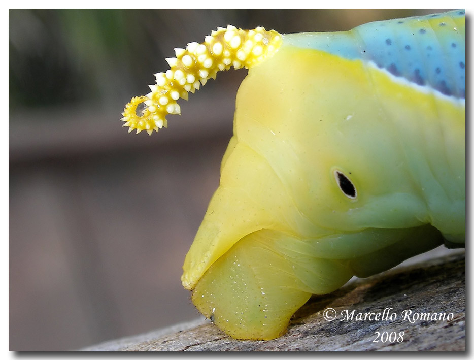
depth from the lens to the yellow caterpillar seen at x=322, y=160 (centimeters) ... 5
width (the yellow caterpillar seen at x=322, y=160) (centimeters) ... 2
